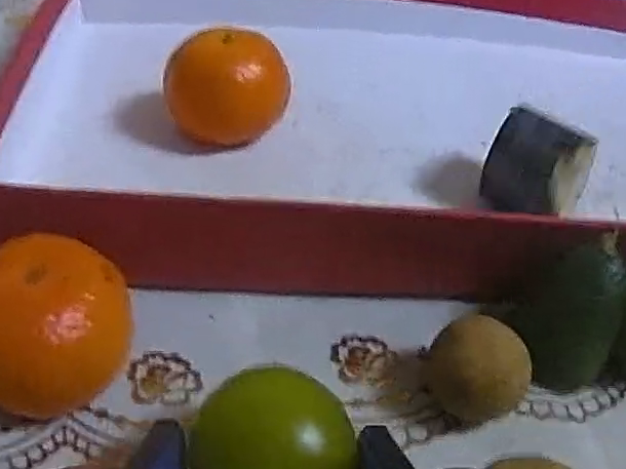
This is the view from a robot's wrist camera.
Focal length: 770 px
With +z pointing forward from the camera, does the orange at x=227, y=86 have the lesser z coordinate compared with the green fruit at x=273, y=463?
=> no
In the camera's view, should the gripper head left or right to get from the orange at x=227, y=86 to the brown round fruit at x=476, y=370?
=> right
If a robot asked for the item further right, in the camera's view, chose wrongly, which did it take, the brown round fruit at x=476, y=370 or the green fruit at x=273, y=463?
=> the green fruit
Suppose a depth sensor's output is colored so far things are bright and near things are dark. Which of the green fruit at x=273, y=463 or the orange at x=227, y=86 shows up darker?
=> the green fruit
